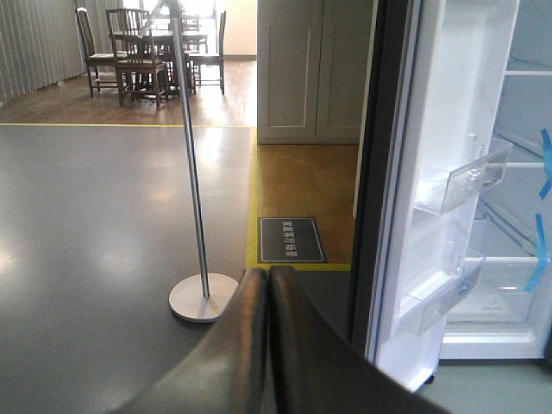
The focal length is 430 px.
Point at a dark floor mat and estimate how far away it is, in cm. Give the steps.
Pixel: (292, 239)
Edge pixels: (260, 240), (320, 240)
Size in pixels = 320 - 260 = 60 px
Physical size: about 28.6 cm
Depth = focal length * physical size / size in pixels = 430 * 28.6 / 60 = 205.0 cm
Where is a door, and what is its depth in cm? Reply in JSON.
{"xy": [448, 129], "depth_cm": 86.4}
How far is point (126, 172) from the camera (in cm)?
281.9
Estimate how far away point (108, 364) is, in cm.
133.6
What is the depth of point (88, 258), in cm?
188.9
